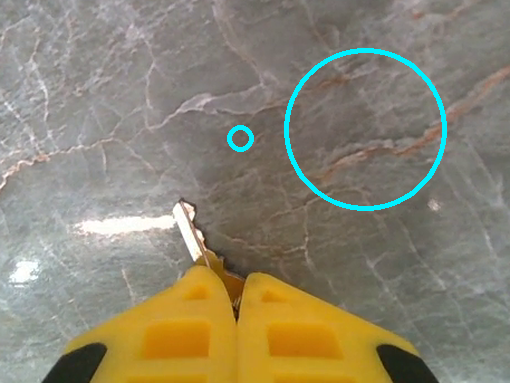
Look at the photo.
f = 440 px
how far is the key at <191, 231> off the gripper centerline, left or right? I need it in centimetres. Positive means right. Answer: -1.1
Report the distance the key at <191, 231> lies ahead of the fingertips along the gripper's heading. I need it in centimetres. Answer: 0.5
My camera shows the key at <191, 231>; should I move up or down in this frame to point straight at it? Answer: up
